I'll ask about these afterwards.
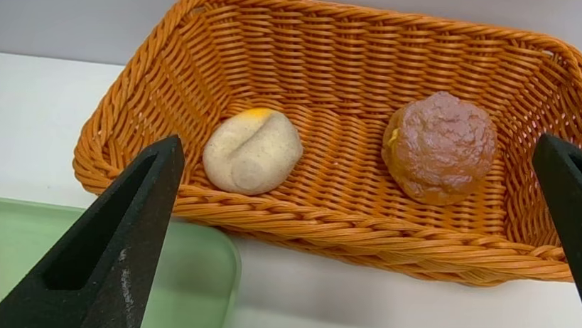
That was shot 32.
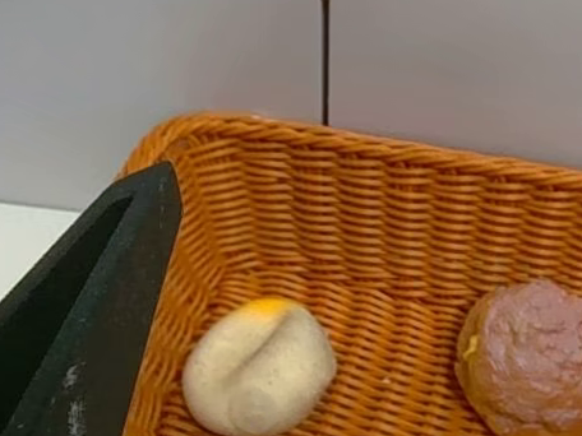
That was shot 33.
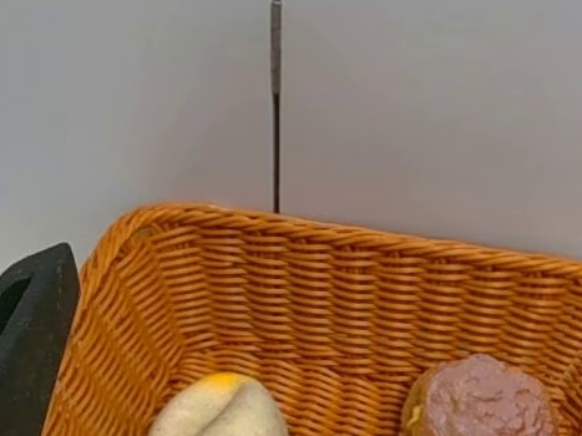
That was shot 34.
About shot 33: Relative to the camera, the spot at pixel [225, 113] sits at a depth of 17 in.
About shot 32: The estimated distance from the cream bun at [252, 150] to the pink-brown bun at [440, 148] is 5 in.
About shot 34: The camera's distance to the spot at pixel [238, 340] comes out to 18 in.
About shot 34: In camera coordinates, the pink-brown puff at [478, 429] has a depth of 14 in.
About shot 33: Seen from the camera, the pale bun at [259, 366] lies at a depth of 14 in.
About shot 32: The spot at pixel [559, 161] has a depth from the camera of 4 in.
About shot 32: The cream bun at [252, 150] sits 12 in from the camera.
